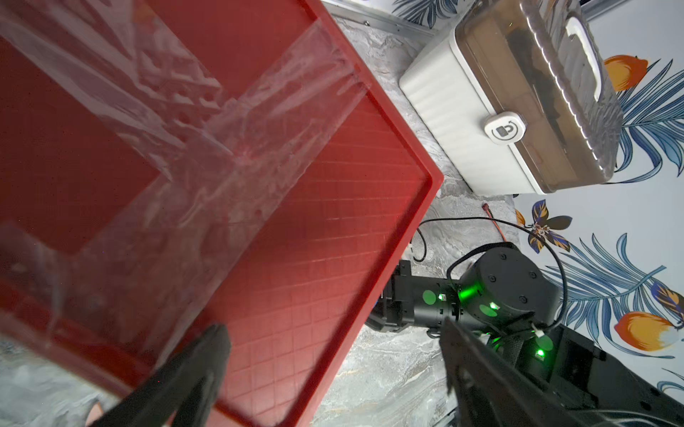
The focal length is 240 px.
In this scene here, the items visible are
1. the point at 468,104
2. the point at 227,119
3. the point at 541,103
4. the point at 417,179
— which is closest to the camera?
the point at 227,119

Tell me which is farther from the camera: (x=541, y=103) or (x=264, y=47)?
(x=541, y=103)

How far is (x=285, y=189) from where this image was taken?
0.417 ft

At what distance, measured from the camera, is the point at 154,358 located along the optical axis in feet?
0.308

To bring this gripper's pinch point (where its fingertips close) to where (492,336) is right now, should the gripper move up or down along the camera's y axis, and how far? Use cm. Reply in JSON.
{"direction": "down", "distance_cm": 8.6}

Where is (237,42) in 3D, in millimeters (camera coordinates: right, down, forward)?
(-50, -76, 121)

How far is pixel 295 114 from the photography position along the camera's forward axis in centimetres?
13.3

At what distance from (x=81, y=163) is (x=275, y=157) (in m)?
0.075

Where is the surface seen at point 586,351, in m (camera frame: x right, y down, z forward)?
(0.249, 0.139, 0.237)

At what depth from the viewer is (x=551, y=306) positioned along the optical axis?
22.9 cm

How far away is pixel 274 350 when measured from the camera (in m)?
0.114

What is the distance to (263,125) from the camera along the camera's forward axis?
0.125 m

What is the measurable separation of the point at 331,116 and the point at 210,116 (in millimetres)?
65

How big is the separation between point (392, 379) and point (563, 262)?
22.03 inches

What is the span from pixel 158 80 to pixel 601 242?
0.850m

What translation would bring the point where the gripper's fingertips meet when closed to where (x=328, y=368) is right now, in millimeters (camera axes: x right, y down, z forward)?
(-4, 29, 26)

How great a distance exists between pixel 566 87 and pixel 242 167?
44.9 centimetres

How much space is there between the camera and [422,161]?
165 mm

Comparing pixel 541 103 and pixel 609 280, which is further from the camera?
pixel 609 280

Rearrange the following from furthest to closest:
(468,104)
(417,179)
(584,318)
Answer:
(584,318) > (468,104) > (417,179)

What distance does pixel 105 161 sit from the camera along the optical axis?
0.310 ft

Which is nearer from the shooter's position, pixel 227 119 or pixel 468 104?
pixel 227 119

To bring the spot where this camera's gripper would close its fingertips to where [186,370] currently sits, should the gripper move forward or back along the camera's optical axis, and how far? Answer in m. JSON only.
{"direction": "back", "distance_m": 0.025}

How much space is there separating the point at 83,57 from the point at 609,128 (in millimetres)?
644

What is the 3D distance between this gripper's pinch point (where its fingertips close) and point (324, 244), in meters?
0.048

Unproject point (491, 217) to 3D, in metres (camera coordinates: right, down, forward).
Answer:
(0.373, 0.035, 0.575)

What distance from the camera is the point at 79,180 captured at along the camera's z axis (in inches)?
3.55
